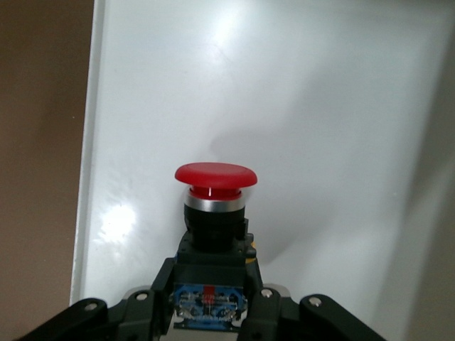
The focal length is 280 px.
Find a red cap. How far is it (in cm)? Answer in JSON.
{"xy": [214, 180], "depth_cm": 12.1}
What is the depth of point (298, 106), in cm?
16.2
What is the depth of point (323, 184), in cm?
17.0
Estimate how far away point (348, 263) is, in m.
0.18
